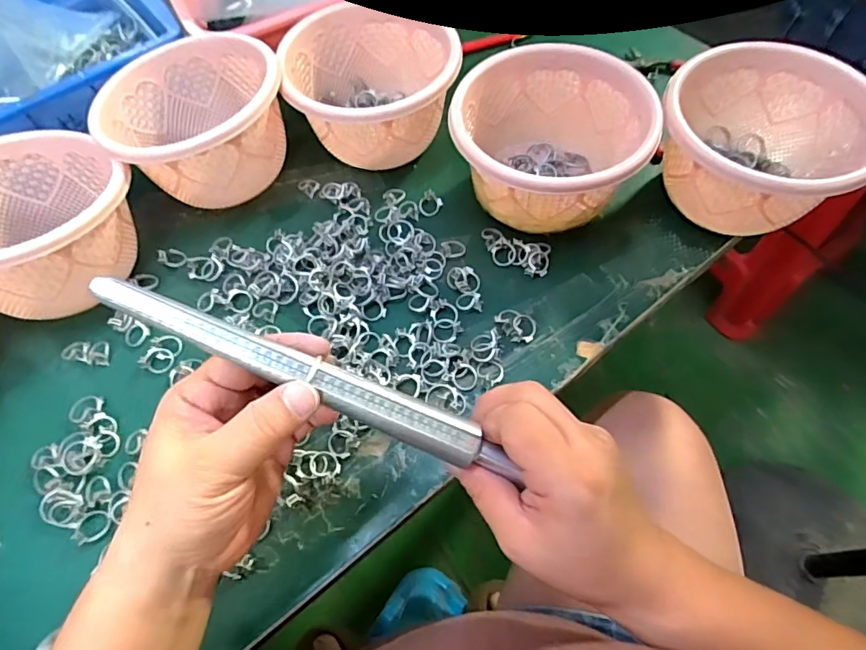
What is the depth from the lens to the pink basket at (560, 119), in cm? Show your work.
Opposite edges: (448, 129), (663, 129)
Actual size parallel to the image plane ≈ 17.1 cm
Apparent size = 663 − 448 = 215 px
Focal length ≈ 510 px
Distance from the camera = focal length × actual size ÷ apparent size = 510 × 17.1 ÷ 215 = 40.6 cm
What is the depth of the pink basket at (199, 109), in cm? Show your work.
Opposite edges: (87, 124), (284, 124)
Actual size parallel to the image plane ≈ 16.6 cm
Apparent size = 284 − 87 = 197 px
Distance from the camera = focal length × actual size ÷ apparent size = 510 × 16.6 ÷ 197 = 43.0 cm
